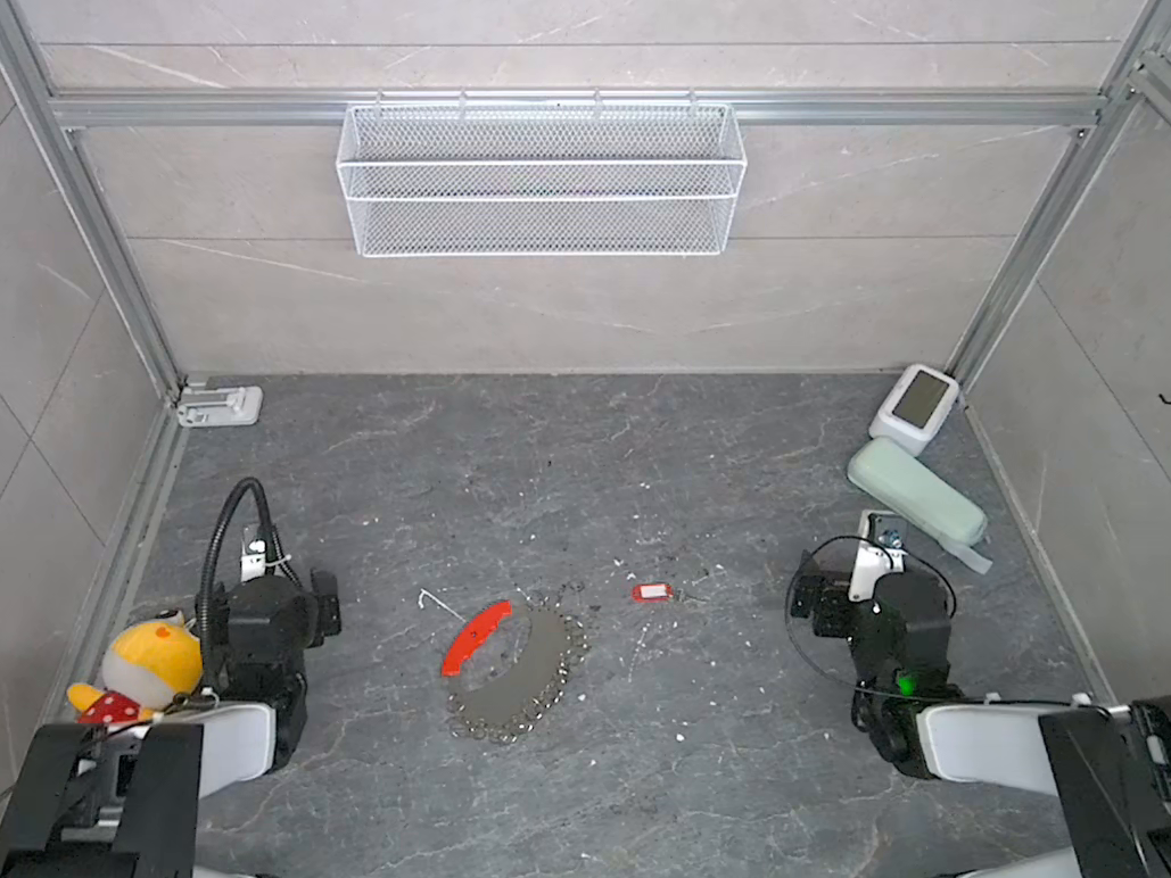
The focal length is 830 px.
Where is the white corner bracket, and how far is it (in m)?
(203, 405), 1.177 m
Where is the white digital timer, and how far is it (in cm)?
(914, 409), 114.2 cm
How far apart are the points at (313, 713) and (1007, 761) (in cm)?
66.7
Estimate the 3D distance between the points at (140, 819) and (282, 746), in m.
0.242
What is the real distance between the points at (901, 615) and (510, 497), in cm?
52.4
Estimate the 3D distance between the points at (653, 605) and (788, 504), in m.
0.245
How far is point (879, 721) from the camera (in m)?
0.711
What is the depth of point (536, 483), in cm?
111.4
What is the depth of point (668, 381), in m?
1.234
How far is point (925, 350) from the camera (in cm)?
125.5
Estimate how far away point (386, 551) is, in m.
1.043
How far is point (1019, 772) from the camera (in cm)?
57.1
